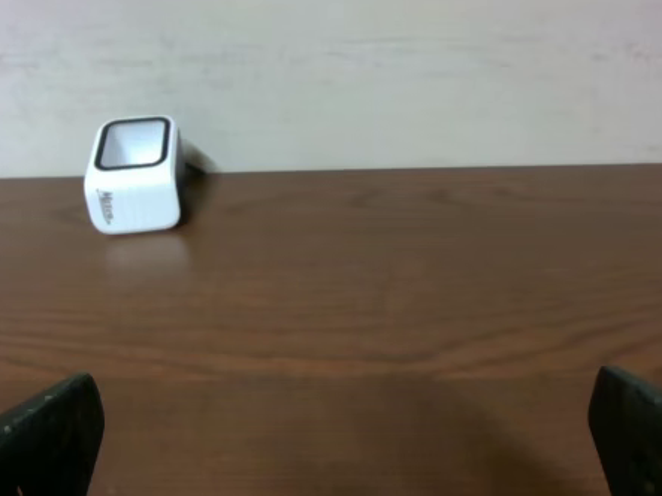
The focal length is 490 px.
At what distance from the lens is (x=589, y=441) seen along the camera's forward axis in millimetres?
271

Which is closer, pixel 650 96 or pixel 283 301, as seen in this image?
pixel 283 301

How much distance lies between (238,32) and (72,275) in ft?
1.007

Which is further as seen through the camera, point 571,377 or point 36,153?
point 36,153

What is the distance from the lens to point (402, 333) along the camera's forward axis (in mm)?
355

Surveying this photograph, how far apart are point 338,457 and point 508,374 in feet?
0.412

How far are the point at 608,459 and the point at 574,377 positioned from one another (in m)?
0.249

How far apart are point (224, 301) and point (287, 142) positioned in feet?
0.864

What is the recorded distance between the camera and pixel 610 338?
13.31 inches

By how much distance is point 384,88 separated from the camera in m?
0.554

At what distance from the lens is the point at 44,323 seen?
0.384m

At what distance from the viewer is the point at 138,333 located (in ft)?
1.208

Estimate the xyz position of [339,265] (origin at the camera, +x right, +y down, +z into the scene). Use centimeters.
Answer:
(0.8, 1.5, 43.2)

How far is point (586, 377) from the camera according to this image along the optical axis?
0.311 meters

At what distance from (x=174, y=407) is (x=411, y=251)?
0.241m

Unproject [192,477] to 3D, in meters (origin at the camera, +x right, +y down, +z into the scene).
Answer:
(-0.076, 0.125, 0.267)

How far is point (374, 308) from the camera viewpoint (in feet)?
1.245

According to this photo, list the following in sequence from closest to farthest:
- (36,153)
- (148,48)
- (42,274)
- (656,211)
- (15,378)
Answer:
1. (15,378)
2. (42,274)
3. (656,211)
4. (148,48)
5. (36,153)

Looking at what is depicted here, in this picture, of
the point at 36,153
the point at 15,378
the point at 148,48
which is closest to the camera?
the point at 15,378

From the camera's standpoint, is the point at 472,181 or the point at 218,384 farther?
the point at 472,181

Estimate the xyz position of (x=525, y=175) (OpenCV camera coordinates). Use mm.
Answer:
(233, -87, 573)

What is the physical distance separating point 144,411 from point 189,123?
38.2 cm

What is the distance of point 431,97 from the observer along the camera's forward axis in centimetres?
55.7
